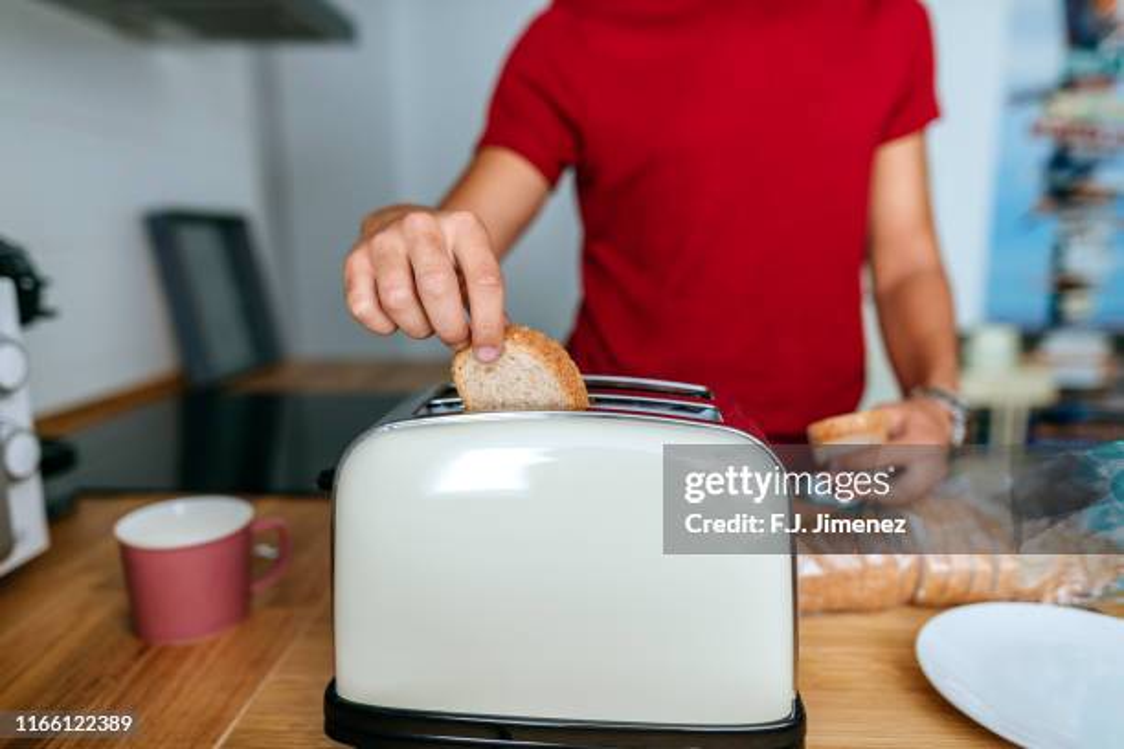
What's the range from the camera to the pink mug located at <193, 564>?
68.8 cm.

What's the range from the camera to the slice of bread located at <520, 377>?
59.6 cm.

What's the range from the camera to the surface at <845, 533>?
67.2 cm.

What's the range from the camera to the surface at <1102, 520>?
64.9 cm.

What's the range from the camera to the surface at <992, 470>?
75.5 cm.

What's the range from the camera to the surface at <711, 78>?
102.2 cm.

